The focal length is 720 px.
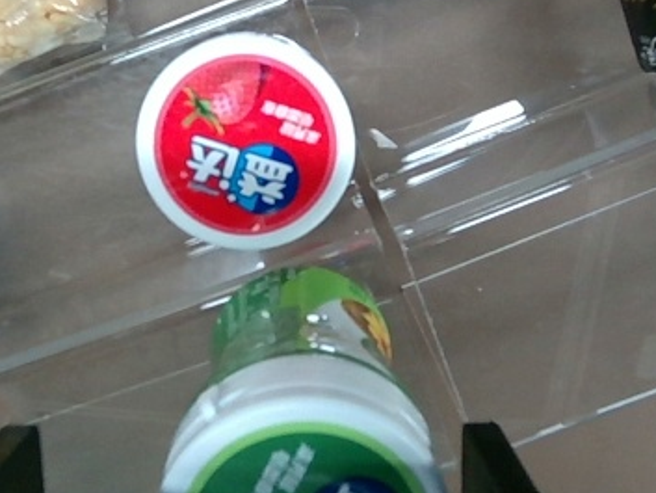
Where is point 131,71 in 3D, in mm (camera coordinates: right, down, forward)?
(-93, -82, 329)

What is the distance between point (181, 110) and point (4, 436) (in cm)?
8.2

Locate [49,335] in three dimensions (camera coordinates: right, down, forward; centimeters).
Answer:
(-14.1, 4.5, 36.1)

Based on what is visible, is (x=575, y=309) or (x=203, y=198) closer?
(x=203, y=198)

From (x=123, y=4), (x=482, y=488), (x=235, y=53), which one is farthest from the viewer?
(x=123, y=4)

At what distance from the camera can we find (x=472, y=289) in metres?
0.371

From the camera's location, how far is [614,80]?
1.127ft

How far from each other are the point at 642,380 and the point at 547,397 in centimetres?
5.1

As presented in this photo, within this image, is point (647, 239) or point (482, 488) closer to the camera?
point (482, 488)

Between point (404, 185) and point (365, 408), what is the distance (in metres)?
0.230

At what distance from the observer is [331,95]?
17.6cm

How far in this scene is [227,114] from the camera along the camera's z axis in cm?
17.3

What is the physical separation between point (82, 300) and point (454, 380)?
19.5 centimetres

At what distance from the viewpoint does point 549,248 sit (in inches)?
14.44

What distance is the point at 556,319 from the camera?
1.237 feet

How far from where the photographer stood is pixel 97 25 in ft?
0.921

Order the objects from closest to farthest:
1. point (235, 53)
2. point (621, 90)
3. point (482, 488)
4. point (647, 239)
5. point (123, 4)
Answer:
1. point (482, 488)
2. point (235, 53)
3. point (123, 4)
4. point (621, 90)
5. point (647, 239)

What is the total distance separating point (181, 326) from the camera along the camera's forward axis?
36.1cm

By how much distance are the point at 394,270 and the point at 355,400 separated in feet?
0.775

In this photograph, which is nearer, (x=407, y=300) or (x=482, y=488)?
(x=482, y=488)

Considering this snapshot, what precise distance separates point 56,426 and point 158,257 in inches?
3.96

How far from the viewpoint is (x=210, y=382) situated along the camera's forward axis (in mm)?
152

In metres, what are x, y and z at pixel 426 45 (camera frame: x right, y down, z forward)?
(0.047, -0.096, 0.335)
